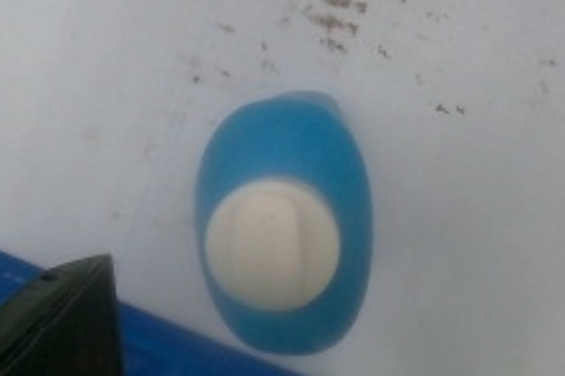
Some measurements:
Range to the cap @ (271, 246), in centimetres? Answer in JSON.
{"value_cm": 12.4}
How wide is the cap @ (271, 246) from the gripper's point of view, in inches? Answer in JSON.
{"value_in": 1.3}
